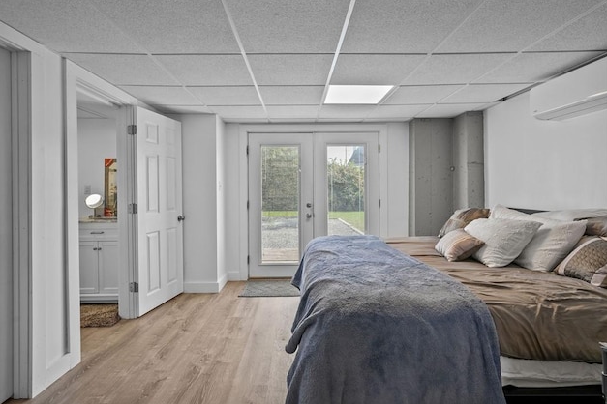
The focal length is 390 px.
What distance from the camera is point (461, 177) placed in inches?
186

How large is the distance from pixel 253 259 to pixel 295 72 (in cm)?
299

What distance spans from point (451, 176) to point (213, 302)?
10.9 ft

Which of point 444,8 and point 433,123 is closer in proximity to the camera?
point 444,8

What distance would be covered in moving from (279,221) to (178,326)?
7.06 feet

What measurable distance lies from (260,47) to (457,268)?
1.87m

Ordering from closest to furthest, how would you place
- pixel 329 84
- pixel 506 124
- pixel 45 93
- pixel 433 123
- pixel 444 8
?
1. pixel 444 8
2. pixel 45 93
3. pixel 329 84
4. pixel 506 124
5. pixel 433 123

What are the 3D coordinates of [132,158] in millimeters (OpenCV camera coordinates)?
(-1647, -423, 3714)

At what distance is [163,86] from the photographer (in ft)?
11.0

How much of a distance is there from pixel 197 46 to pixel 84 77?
3.51 ft

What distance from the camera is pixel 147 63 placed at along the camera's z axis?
2753 millimetres

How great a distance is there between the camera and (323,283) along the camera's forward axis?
75.2 inches

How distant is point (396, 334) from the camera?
1494 mm

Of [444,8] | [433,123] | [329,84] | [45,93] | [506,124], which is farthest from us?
[433,123]

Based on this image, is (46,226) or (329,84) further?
(329,84)

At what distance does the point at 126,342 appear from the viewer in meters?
3.09

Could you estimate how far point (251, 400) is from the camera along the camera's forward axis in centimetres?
220

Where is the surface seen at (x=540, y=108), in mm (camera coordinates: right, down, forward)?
(1868, -736, 3064)

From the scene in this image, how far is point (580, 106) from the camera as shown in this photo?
9.00 feet

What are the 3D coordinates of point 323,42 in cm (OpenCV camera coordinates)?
(12, -98, 238)

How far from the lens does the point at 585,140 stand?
9.63 feet

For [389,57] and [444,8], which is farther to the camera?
[389,57]

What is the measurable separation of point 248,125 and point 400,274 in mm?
3670
